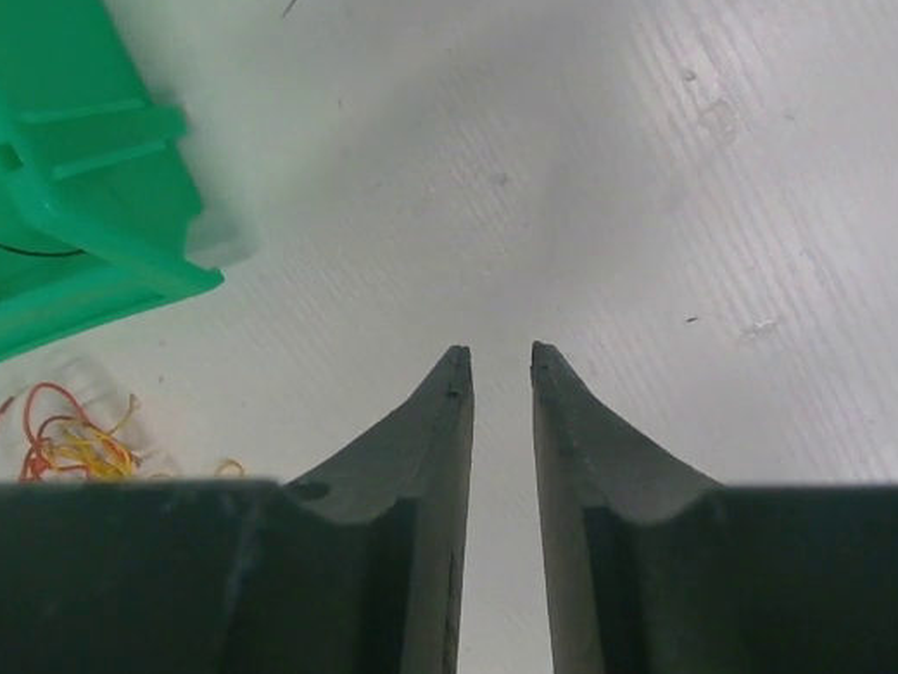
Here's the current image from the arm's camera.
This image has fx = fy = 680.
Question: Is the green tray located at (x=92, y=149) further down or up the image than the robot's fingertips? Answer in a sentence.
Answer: In the image, the green tray located at (x=92, y=149) appears further up.

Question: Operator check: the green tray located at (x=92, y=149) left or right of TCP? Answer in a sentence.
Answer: To line up with the green tray, the gripper must shift left.

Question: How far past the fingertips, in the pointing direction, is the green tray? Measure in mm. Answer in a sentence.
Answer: Ignoring sideways offset, the green tray is ahead of the fingertips along the approach axis by 69 mm.

